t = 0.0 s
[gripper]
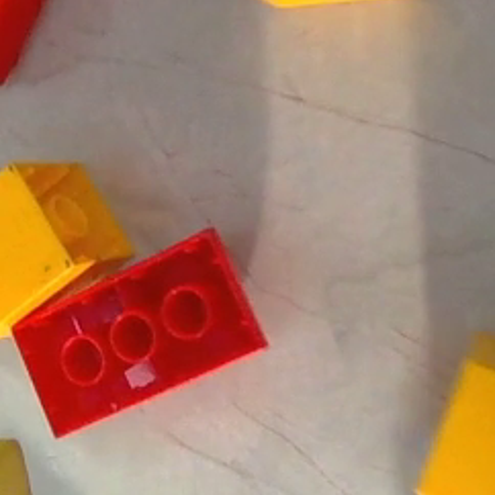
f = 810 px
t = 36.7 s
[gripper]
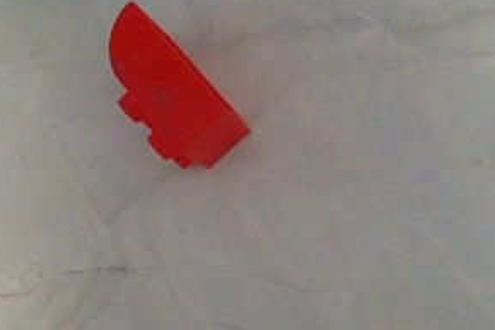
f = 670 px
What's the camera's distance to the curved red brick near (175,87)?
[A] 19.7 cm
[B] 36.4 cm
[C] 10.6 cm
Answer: A
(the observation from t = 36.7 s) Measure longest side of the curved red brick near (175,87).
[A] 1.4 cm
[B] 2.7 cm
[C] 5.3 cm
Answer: C
